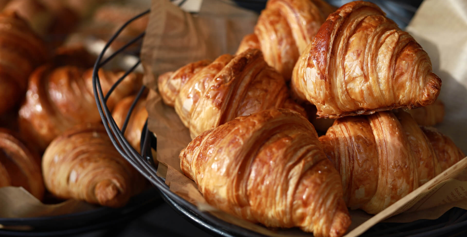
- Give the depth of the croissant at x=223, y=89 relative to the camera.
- 32.8 centimeters
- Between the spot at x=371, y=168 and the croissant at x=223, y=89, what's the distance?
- 12.2 centimeters
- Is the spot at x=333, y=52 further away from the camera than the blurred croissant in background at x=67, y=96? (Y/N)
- N
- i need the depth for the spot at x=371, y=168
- 30.3 centimeters
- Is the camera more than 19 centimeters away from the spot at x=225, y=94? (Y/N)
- Y
